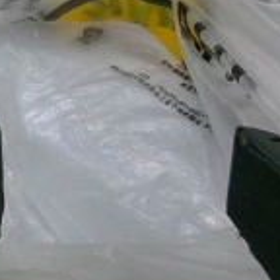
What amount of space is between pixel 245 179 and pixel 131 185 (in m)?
0.082

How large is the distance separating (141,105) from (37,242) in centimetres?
8.1

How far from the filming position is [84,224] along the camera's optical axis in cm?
16.6

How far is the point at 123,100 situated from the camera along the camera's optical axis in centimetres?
20.7

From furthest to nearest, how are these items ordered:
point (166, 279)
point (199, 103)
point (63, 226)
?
point (199, 103)
point (63, 226)
point (166, 279)

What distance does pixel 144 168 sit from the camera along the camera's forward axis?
0.593 ft

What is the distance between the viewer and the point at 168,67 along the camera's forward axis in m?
0.224

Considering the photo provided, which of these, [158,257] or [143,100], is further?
[143,100]

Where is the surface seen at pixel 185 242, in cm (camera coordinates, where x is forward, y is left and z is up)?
(15.8, -1.6, -3.7)

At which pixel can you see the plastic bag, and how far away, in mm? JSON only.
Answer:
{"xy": [105, 150], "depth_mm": 187}

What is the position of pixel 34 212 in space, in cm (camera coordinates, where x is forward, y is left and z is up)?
(16.9, 4.3, -3.0)

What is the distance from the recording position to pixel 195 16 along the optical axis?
8.12 inches

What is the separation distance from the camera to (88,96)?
0.209m

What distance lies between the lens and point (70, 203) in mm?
172

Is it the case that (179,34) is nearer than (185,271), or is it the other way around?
(185,271)

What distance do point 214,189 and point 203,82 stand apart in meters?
0.052

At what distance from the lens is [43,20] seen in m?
0.239

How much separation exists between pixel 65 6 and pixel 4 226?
0.433 ft
